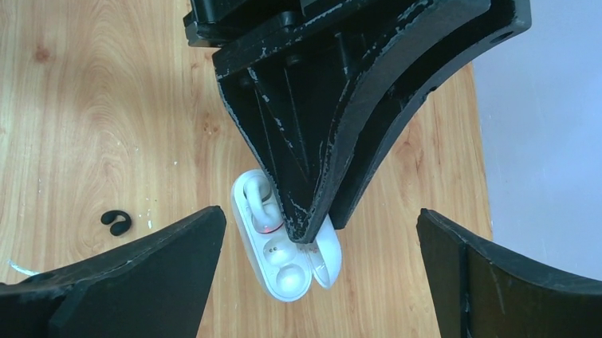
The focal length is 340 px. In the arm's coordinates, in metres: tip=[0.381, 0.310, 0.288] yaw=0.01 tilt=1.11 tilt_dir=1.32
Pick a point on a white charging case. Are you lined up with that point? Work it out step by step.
White charging case: at (287, 261)
Going straight down, the gripper lands at: (320, 217)
Gap right in the picture ≈ -0.007 m
Gap up in the picture ≈ -0.020 m
Picture right, in the arm's axes = (cos(yaw), sin(yaw)) = (cos(0.01), sin(0.01)) = (1.000, 0.010)
Picture up, in the arm's axes = (-sin(yaw), cos(yaw)) = (-0.010, 1.000)
Move = gap right × picture right + gap up × picture up = -0.007 × (1.000, 0.010) + (-0.020) × (-0.010, 1.000) = (-0.007, -0.020) m
Target = tip + move = (0.381, 0.310) + (-0.007, -0.020) = (0.374, 0.290) m
Length of the move = √((-0.007)² + (-0.020)²) = 0.021 m
Lined up (within 0.02 m)? 0.021 ≥ 0.02, so no
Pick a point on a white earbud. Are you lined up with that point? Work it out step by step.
White earbud: at (266, 213)
Going straight down, the gripper lands at: (320, 217)
Gap right in the picture ≈ -0.018 m
Gap up in the picture ≈ 0.003 m
Picture right, in the arm's axes = (cos(yaw), sin(yaw)) = (cos(0.01), sin(0.01)) = (1.000, 0.010)
Picture up, in the arm's axes = (-sin(yaw), cos(yaw)) = (-0.010, 1.000)
Move = gap right × picture right + gap up × picture up = -0.018 × (1.000, 0.010) + 0.003 × (-0.010, 1.000) = (-0.018, 0.003) m
Target = tip + move = (0.381, 0.310) + (-0.018, 0.003) = (0.363, 0.313) m
Length of the move = √((-0.018)² + 0.003²) = 0.018 m
Lined up (within 0.02 m)? 0.018 < 0.02, so yes
